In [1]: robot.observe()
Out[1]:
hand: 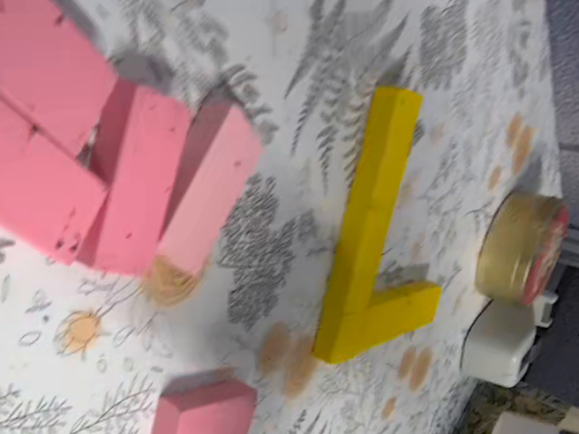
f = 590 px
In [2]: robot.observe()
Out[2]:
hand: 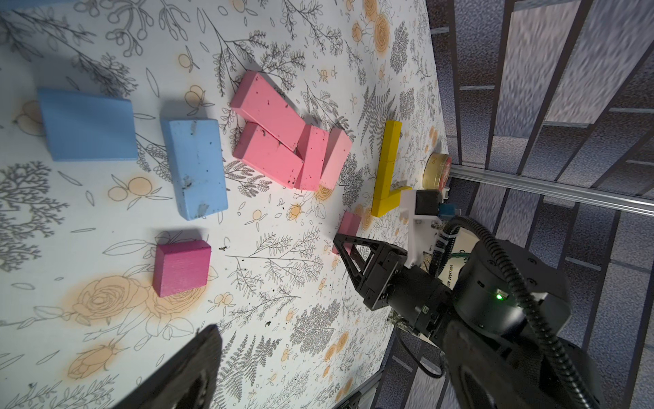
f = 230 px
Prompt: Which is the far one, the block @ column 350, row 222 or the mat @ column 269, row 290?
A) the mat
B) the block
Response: B) the block

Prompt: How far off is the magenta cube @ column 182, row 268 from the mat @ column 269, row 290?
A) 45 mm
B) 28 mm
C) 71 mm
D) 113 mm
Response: D) 113 mm

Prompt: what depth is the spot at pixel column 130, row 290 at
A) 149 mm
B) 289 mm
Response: A) 149 mm

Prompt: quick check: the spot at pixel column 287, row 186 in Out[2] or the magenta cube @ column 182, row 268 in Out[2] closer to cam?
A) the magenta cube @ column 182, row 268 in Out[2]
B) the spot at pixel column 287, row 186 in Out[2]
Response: A) the magenta cube @ column 182, row 268 in Out[2]

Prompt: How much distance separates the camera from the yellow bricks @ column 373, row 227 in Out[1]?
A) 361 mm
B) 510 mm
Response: A) 361 mm

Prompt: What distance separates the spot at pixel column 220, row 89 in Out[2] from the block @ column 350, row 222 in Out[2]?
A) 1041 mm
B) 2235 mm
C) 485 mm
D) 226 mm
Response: D) 226 mm

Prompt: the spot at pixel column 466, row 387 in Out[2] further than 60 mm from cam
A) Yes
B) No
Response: A) Yes

